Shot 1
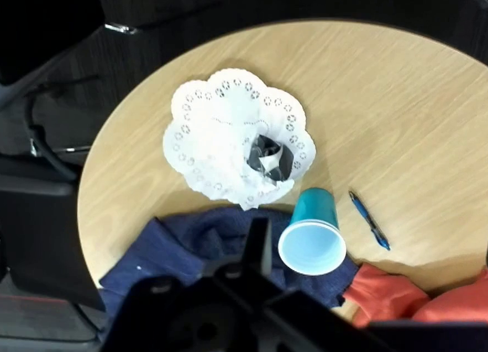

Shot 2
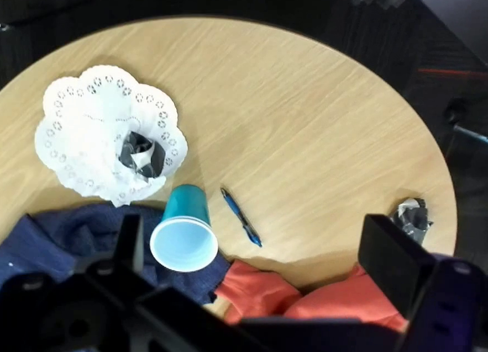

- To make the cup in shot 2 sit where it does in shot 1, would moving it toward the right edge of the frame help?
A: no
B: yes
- B
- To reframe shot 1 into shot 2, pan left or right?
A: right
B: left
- A
